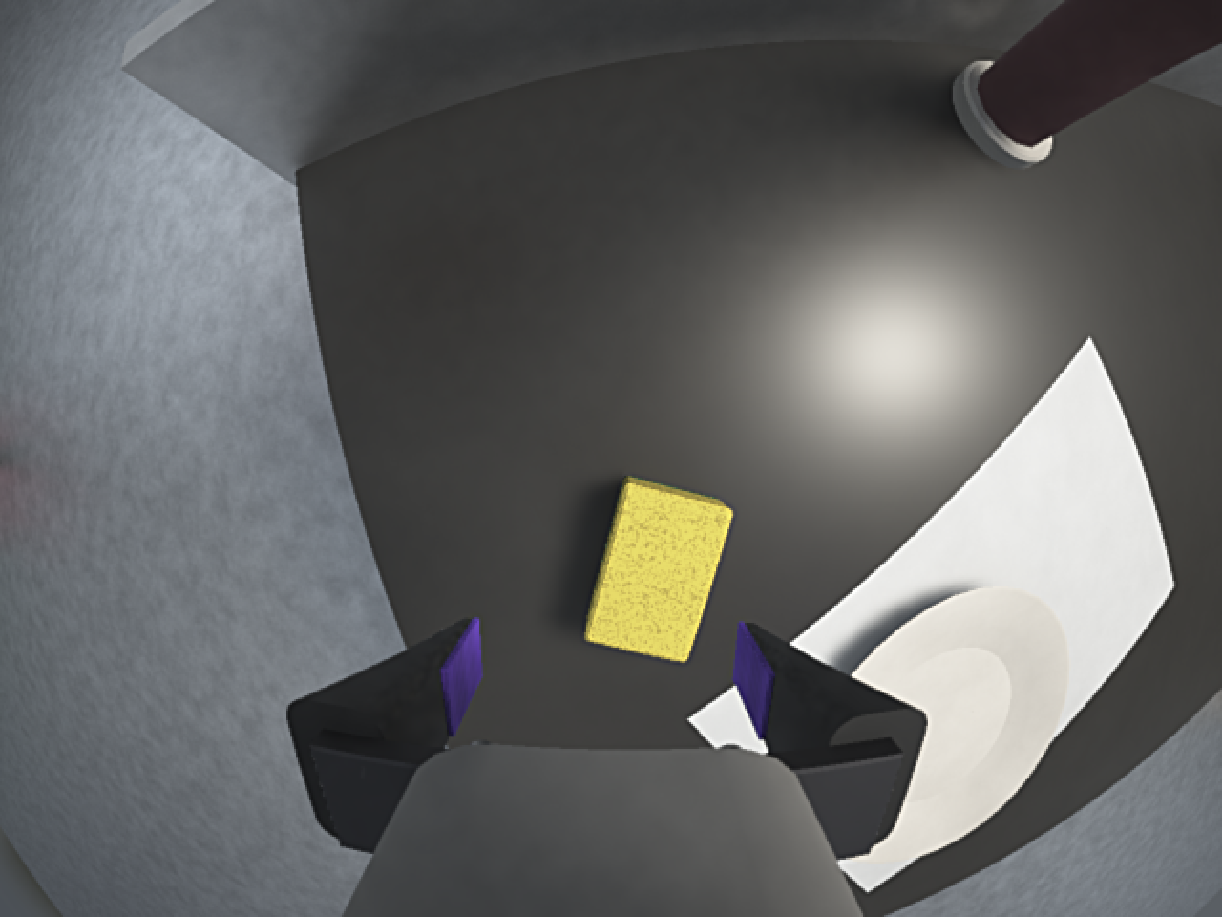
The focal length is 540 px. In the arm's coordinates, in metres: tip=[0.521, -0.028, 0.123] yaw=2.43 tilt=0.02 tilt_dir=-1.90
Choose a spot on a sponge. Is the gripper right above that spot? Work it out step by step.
Sponge: pixel (657, 568)
Going straight down, the gripper lands at: (611, 520)
Gap right in the image ≈ 0.024 m
Gap up in the image ≈ -0.017 m
Image right, in the arm's axes = (cos(yaw), sin(yaw)) = (cos(2.43), sin(2.43)) = (-0.757, 0.653)
Image up, in the arm's axes = (-sin(yaw), cos(yaw)) = (-0.653, -0.757)
Move = gap right · image right + gap up · image up = 0.024 · (-0.757, 0.653) + (-0.017) · (-0.653, -0.757) = (-0.007, 0.029) m
New position = tip + move = (0.521, -0.028) + (-0.007, 0.029) = (0.514, 0.001) m
Distance to move = √((-0.007)² + 0.029²) = 0.030 m
Lined up (within 0.02 m)? 0.030 ≥ 0.02, so no
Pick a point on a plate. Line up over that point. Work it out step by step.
Plate: pixel (972, 707)
Going straight down, the gripper lands at: (611, 520)
Gap right in the image ≈ 0.275 m
Gap up in the image ≈ -0.150 m
Image right, in the arm's axes = (cos(yaw), sin(yaw)) = (cos(2.43), sin(2.43)) = (-0.757, 0.653)
Image up, in the arm's axes = (-sin(yaw), cos(yaw)) = (-0.653, -0.757)
Move = gap right · image right + gap up · image up = 0.275 · (-0.757, 0.653) + (-0.150) · (-0.653, -0.757) = (-0.110, 0.293) m
New position = tip + move = (0.521, -0.028) + (-0.110, 0.293) = (0.411, 0.265) m
Distance to move = √((-0.110)² + 0.293²) = 0.313 m
Lined up before moving (within 0.02 m)? 0.313 ≥ 0.02, so no
